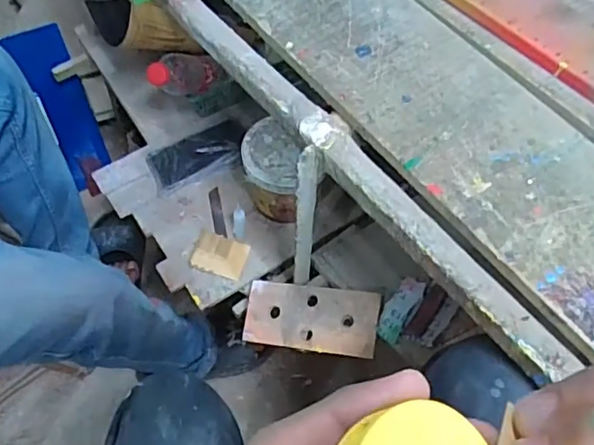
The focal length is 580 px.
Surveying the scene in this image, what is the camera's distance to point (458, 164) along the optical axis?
568 mm

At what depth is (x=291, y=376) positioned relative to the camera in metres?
1.096

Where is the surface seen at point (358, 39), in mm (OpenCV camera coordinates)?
(70, -209, 661)

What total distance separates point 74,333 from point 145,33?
1.690 feet

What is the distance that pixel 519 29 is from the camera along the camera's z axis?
643mm

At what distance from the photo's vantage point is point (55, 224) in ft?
2.977

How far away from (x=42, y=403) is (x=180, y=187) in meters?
0.501

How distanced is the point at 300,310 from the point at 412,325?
0.522 feet

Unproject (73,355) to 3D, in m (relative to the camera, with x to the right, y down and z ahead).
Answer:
(-0.256, 0.153, 0.657)

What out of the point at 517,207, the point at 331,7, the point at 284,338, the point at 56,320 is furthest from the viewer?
the point at 284,338

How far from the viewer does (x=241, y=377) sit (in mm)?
1077

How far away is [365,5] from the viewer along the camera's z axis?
691 mm

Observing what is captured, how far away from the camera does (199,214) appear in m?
0.925

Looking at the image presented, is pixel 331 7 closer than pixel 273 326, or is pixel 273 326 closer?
pixel 331 7

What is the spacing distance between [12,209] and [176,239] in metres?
0.246

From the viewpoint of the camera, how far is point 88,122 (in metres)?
1.220

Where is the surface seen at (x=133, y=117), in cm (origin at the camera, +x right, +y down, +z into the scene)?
(-29.1, -18.8, 102.6)

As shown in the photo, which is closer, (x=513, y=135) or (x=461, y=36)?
(x=513, y=135)

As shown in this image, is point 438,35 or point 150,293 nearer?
point 438,35

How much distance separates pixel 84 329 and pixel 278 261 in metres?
0.341

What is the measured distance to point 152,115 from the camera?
40.45 inches

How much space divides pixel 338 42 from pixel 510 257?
31.1cm

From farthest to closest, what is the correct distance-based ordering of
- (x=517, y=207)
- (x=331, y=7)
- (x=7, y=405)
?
(x=7, y=405) > (x=331, y=7) > (x=517, y=207)
